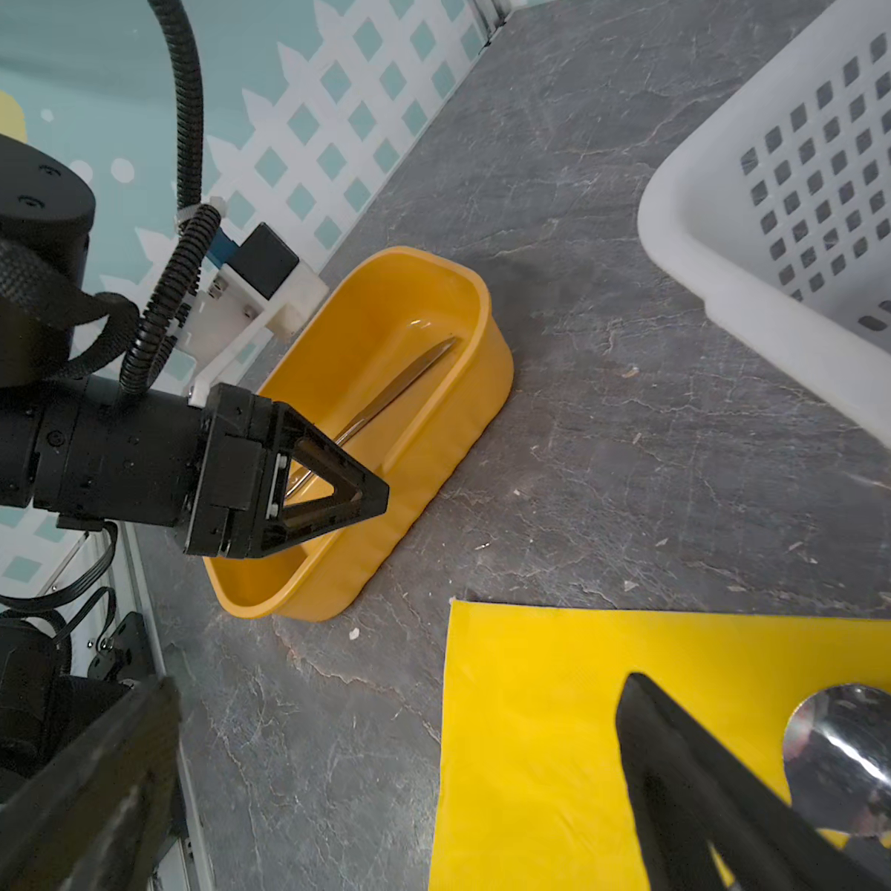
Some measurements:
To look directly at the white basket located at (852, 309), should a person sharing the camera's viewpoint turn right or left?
right

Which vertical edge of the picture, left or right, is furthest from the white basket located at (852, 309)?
left

